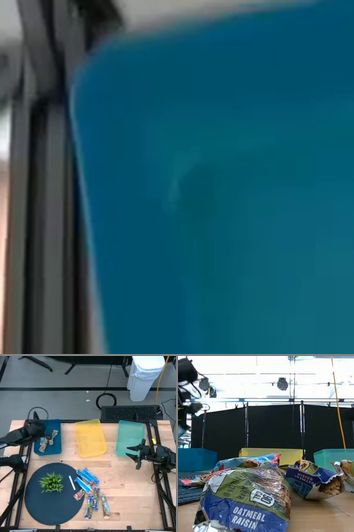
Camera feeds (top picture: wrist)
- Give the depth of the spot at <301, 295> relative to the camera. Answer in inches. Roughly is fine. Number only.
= 11
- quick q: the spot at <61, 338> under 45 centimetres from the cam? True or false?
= true
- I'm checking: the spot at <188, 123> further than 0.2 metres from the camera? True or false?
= true
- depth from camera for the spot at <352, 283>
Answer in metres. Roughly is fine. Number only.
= 0.27
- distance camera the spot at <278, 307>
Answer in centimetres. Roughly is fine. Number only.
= 28
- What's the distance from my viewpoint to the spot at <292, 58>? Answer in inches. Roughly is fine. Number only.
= 11
